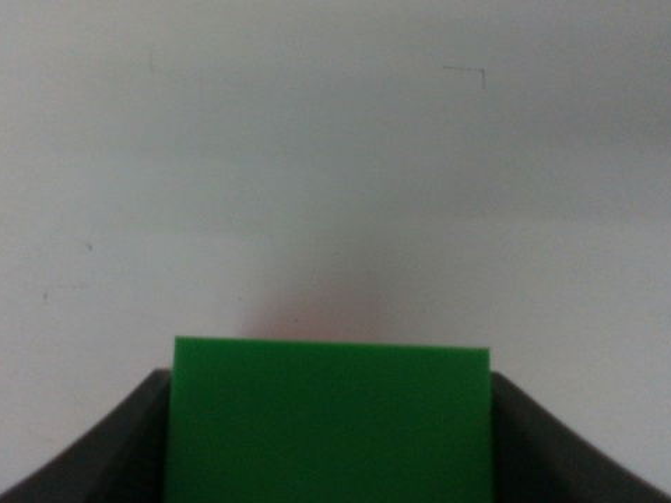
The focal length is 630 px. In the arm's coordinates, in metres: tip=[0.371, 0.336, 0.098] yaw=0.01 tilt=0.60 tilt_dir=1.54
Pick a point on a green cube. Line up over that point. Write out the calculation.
Green cube: at (327, 418)
Spot straight below the gripper: (322, 418)
Error right in the picture ~ -0.001 m
Error up in the picture ~ 0.000 m
Picture right, in the arm's axes = (cos(yaw), sin(yaw)) = (cos(0.01), sin(0.01)) = (1.000, 0.010)
Picture up, in the arm's axes = (-sin(yaw), cos(yaw)) = (-0.010, 1.000)
Move = error right * picture right + error up * picture up = -0.001 * (1.000, 0.010) + 0.000 * (-0.010, 1.000) = (-0.001, 0.000) m
Goal = tip + move = (0.371, 0.336) + (-0.001, 0.000) = (0.370, 0.336) m
Length of the move = sqrt((-0.001)**2 + 0.000**2) = 0.001 m
Lined up to begin with (within 0.02 m)? 0.001 < 0.02, so yes
